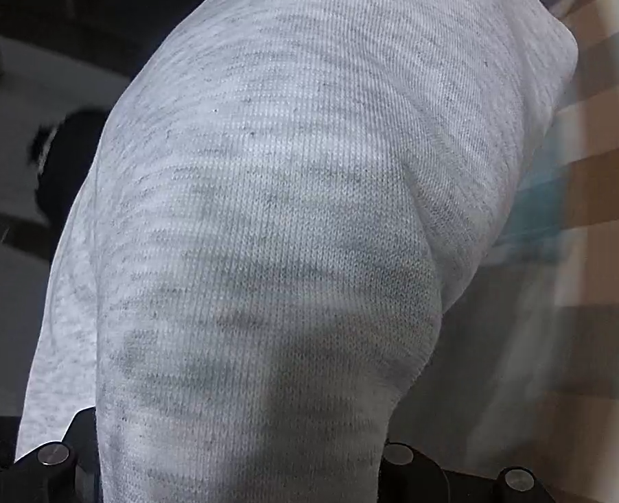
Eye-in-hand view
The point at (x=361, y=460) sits 6.4 centimeters from the camera.
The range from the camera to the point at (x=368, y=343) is 6.5 centimeters.
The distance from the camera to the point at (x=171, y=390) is 5.7 centimeters.
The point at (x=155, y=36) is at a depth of 188.1 centimeters.
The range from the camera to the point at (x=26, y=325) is 253.3 centimeters.
